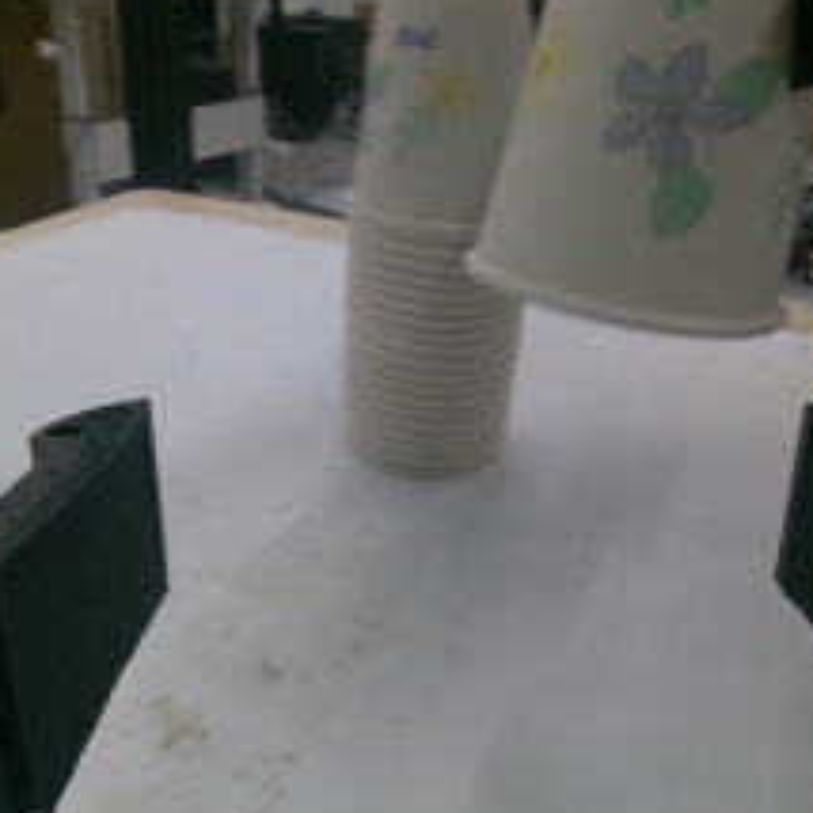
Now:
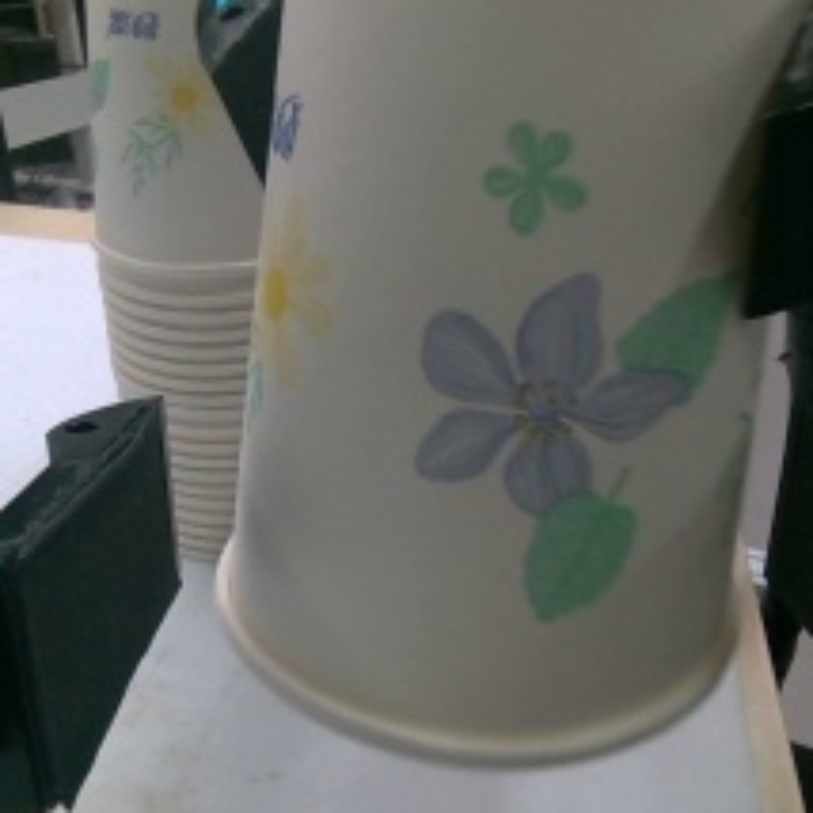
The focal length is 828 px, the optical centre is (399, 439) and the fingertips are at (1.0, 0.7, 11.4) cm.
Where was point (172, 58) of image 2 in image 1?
[443, 64]
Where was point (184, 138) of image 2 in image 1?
[441, 125]
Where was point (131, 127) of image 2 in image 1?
[399, 115]
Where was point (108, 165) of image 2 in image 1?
[375, 145]
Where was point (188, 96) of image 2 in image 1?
[449, 94]
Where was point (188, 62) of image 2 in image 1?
[454, 67]
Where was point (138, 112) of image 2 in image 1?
[409, 103]
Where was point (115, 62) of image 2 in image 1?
[397, 65]
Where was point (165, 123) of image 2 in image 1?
[428, 113]
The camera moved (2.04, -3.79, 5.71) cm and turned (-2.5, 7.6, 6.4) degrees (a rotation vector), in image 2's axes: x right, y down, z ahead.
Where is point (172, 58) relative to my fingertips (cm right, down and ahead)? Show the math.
Same point in image 1: (443, 64)
Lens distortion: small
Without the rotation = (443, 64) rotated by (2.5, -7.6, -6.4) degrees = (288, 21)
Shift in x = 288 - 172 = 116 px
Pixels from centre = 288 - 399 = -111 px
Depth = (focal length * move right - pixels from centre * move ahead) / shift = (828 * 2.04 - (-111) * 5.71) / 116 = (1689.12 - (-633.81)) / 116 = 2322.93 / 116 = 20.0 cm
Right of the camera = (x - centre x) * depth / focal length = (172 - 399) * 20.0 / 828 = -5.5 cm
Down from the camera = (y - centre y) * depth / focal length = (58 - 439) * 20.0 / 828 = -9.2 cm
Offset = (right, down, depth) - fingertips = (-5.5, -9.2, 20.0) - (1.0, 0.7, 11.4) = (-6.5, -9.9, 8.6) cm
Would closing now pinch that exact spot? no
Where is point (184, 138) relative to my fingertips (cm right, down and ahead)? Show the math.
Same point in image 1: (441, 125)
Lens distortion: small
Without the rotation = (441, 125) rotated by (2.5, -7.6, -6.4) degrees = (293, 85)
Shift in x = 293 - 184 = 109 px
Pixels from centre = 293 - 399 = -106 px
Depth = (focal length * move right - pixels from centre * move ahead) / shift = (828 * 2.04 - (-106) * 5.71) / 109 = (1689.12 - (-605.26)) / 109 = 2294.38 / 109 = 21.0 cm
Right of the camera = (x - centre x) * depth / focal length = (184 - 399) * 21.0 / 828 = -5.5 cm
Down from the camera = (y - centre y) * depth / focal length = (138 - 439) * 21.0 / 828 = -7.6 cm
Offset = (right, down, depth) - fingertips = (-5.5, -7.6, 21.0) - (1.0, 0.7, 11.4) = (-6.5, -8.3, 9.6) cm
Would closing now pinch that exact spot? no
